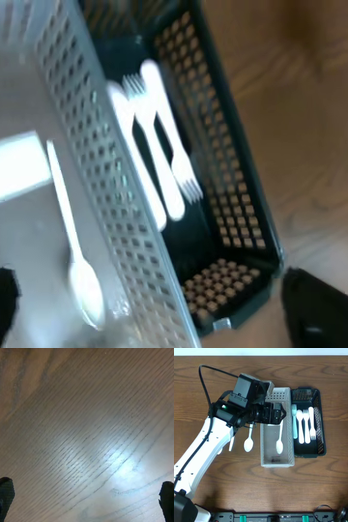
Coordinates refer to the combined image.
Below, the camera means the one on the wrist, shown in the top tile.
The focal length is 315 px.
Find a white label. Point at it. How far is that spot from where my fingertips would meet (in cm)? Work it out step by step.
Where the fingertips would meet: at (143, 285), depth ≈ 9.5 cm
White label: at (8, 165), depth ≈ 26.9 cm
Forward = object depth - fingertip depth = 26.9 - 9.5 = 17.4 cm
Right of the fingertips ≈ -11.8 cm
Down from the fingertips ≈ -4.1 cm
Total distance = sqrt(forward^2 + right^2 + down^2) = sqrt(17.4^2 + (-11.8)^2 + (-4.1)^2) = 21.4 cm
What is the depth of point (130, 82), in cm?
33.2
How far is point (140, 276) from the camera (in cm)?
27.1
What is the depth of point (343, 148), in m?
0.53
